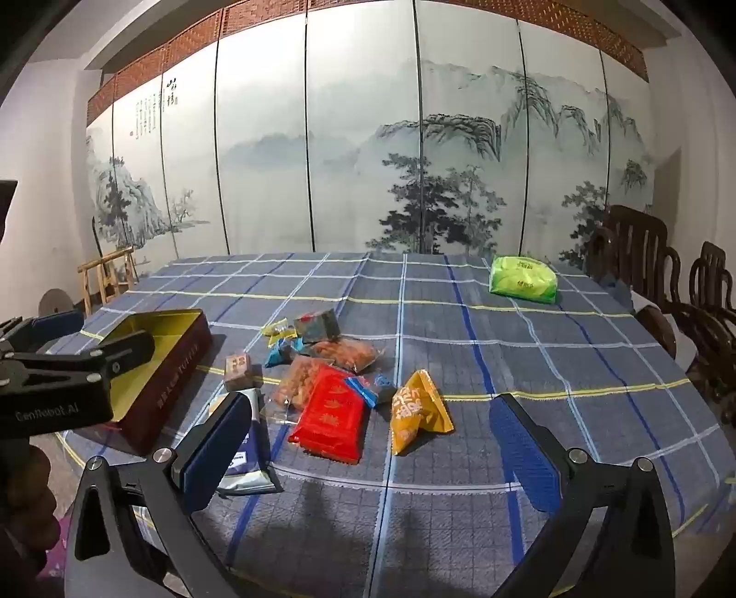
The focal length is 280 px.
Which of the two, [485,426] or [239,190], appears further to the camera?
[239,190]

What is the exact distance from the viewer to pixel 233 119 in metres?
1.039

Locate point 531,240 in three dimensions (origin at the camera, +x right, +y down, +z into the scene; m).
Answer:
(0.784, -0.344, 1.179)

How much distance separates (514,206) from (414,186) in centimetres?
47.5

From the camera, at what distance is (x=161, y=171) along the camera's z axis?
1220mm

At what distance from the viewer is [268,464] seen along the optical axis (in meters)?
0.215

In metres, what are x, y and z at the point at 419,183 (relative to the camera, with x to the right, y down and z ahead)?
(0.210, -0.543, 1.097)

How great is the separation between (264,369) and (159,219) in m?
1.741

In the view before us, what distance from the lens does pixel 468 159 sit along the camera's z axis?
1.027 m

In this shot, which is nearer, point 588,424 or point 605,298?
point 588,424

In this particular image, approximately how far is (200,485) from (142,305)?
0.683 m

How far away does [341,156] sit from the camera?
109.3cm

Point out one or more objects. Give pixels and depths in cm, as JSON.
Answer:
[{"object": "blue plaid tablecloth", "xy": [460, 341], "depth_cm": 38.0}, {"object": "yellow-orange pillow bag", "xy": [416, 412], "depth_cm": 23.0}, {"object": "flat red pouch", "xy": [329, 414], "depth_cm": 25.0}, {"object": "green soft pack", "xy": [525, 278], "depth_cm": 47.5}]

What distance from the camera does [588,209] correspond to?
1.041 metres

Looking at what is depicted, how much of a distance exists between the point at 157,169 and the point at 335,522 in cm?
195.2

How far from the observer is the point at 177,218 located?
136.7cm

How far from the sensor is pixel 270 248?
1.350 metres

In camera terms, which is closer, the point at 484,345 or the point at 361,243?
the point at 484,345
